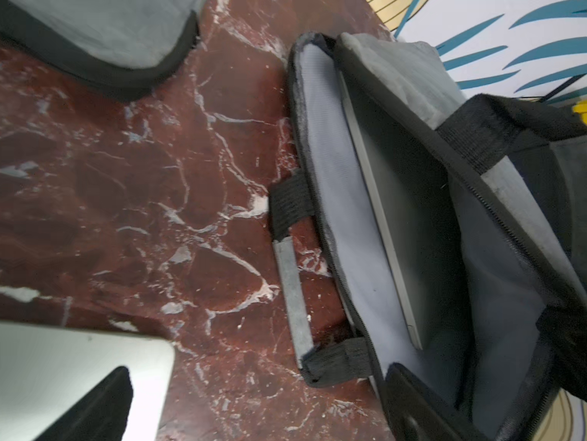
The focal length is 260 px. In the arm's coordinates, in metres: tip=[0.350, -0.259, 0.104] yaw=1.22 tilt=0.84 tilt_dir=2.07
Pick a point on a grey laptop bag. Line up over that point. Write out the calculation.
Grey laptop bag: at (525, 253)
Going straight down, the gripper lands at: (177, 328)
Gap right in the picture ≈ 0.168 m
Gap up in the picture ≈ 0.043 m
Picture right, in the arm's axes = (cos(yaw), sin(yaw)) = (cos(1.22), sin(1.22)) = (0.344, 0.939)
Picture up, in the arm's axes = (-sin(yaw), cos(yaw)) = (-0.939, 0.344)
Move = gap right * picture right + gap up * picture up = 0.168 * (0.344, 0.939) + 0.043 * (-0.939, 0.344) = (0.017, 0.173) m
Target = tip + move = (0.350, -0.259) + (0.017, 0.173) = (0.367, -0.086) m
Length of the move = sqrt(0.017^2 + 0.173^2) = 0.174 m
Already lined up (within 0.02 m)? 0.174 >= 0.02, so no
